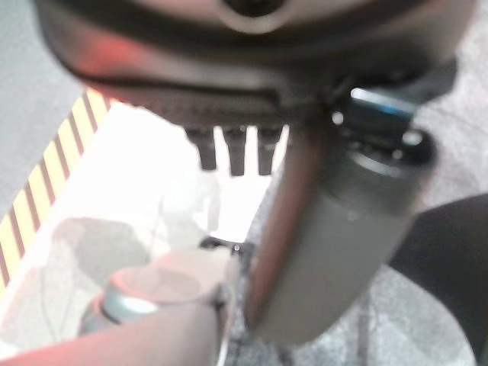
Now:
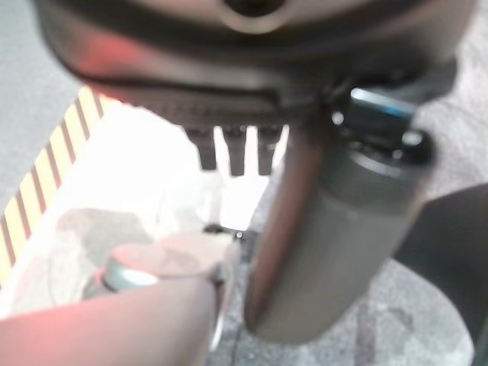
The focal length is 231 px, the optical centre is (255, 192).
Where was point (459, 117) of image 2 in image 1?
[453, 123]
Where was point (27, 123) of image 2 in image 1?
[20, 139]
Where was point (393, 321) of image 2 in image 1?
[395, 331]
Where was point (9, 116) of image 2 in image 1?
[2, 132]
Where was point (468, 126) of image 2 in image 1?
[462, 132]
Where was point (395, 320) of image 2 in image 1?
[396, 330]
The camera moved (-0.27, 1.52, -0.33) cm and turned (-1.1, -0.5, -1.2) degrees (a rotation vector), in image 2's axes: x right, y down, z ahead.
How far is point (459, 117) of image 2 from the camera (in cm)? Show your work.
Match in image 1: (453, 123)
Lens distortion: small
Corrected for the turn = (453, 123) rotated by (1.1, 0.5, 1.2) degrees = (459, 122)
Disparity in y = 122 - 117 = 5 px, too small to triangulate
Depth: about 60.8 cm
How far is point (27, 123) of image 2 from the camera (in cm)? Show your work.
Match in image 1: (20, 139)
Lens distortion: small
Corrected for the turn = (20, 139) rotated by (1.1, 0.5, 1.2) degrees = (24, 130)
Disparity in y = 130 - 123 = 7 px, too small to triangulate
Depth: about 50.1 cm
